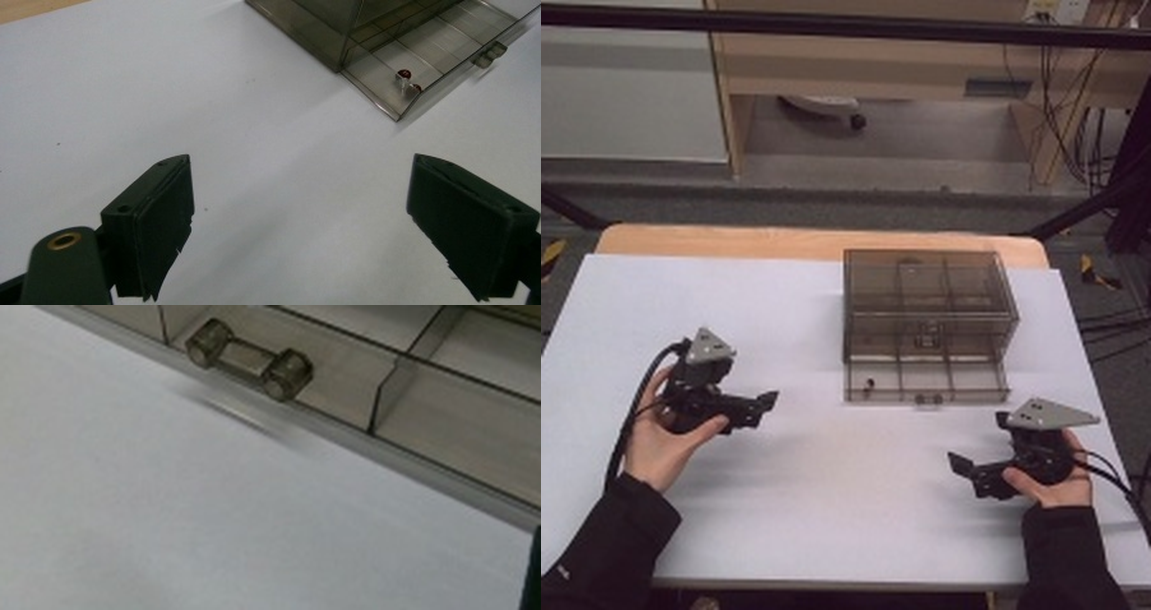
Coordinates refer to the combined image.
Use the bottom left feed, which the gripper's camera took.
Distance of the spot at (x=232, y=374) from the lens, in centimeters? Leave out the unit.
16.6

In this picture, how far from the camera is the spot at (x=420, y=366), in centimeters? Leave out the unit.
14.1

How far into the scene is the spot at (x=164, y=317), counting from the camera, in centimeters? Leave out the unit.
18.0

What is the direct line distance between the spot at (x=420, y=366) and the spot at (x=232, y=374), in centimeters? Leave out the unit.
5.0

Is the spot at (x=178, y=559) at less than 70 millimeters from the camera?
No.

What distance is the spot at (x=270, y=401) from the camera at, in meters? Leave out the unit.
0.175

